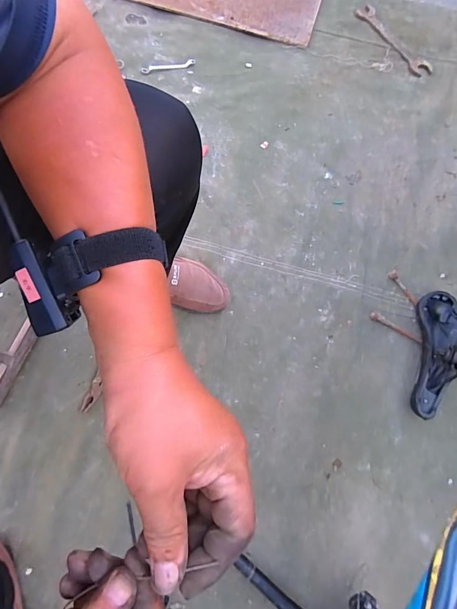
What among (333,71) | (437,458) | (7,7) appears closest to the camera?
(7,7)

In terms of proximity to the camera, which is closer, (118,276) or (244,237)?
(118,276)

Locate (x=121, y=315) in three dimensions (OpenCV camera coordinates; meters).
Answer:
(-0.065, 0.006, 0.209)

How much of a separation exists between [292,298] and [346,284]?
122mm

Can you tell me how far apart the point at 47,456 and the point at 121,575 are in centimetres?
54.4

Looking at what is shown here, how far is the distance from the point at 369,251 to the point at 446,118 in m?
0.412

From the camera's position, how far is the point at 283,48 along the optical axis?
34.46 inches

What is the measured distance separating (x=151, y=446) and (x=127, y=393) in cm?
3.1

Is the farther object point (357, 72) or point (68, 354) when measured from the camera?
point (357, 72)

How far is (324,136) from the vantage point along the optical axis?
2.716ft

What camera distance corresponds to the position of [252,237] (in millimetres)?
772

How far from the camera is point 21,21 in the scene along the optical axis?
0.155 metres

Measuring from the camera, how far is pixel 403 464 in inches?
28.24

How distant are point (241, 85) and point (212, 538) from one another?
939 mm

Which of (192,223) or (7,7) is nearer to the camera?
(7,7)

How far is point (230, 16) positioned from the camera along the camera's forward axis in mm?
873

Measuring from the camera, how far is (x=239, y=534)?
0.211 metres

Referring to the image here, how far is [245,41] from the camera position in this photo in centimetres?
87.8

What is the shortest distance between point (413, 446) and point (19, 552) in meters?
0.719

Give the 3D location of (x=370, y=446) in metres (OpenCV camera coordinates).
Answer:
(0.258, 0.257, 0.716)

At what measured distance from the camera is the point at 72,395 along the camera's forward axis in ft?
2.236

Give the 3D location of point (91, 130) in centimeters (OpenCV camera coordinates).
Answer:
(-8.5, -10.8, 19.7)

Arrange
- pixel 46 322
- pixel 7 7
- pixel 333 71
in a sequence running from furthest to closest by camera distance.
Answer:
pixel 333 71 → pixel 46 322 → pixel 7 7
